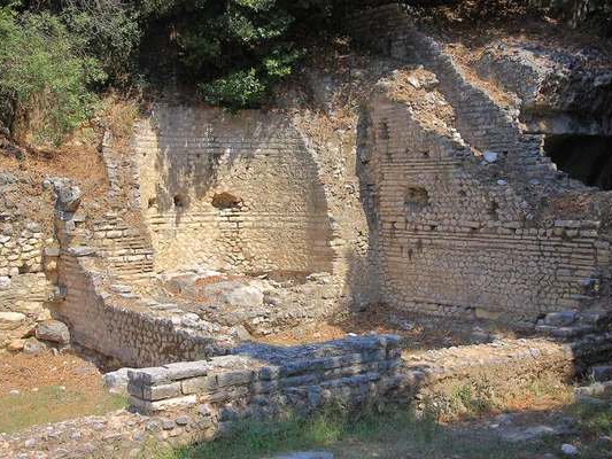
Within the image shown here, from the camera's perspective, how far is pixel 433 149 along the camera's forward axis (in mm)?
14876

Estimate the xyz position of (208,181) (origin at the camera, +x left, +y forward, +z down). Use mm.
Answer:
(2082, 16596, -1017)

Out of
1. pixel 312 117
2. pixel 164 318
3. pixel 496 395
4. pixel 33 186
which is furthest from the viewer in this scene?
pixel 312 117

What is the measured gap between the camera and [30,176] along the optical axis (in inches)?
548

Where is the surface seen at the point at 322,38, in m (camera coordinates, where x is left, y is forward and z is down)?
(-0.38, 18.32, -4.50)

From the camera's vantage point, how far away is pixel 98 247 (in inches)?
543

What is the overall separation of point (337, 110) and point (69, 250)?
6420 millimetres

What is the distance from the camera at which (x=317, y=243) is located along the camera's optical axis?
631 inches

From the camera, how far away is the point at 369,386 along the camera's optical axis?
847 centimetres

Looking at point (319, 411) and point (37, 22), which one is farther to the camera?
point (37, 22)

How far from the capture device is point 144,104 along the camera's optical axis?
16.4 meters

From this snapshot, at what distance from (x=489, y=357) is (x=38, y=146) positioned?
9.60m

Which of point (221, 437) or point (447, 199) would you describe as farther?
point (447, 199)

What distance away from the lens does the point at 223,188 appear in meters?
16.6

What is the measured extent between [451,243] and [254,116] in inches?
201

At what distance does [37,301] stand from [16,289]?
42 centimetres

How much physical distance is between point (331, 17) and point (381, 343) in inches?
462

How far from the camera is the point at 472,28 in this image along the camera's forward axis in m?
17.8

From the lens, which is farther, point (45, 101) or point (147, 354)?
point (45, 101)

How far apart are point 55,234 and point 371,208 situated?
6.29 metres

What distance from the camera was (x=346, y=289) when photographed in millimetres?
15771

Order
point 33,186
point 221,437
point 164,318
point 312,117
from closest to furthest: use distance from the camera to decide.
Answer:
1. point 221,437
2. point 164,318
3. point 33,186
4. point 312,117

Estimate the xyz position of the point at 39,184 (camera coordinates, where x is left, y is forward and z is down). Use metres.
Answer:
(4.77, 13.91, -0.81)
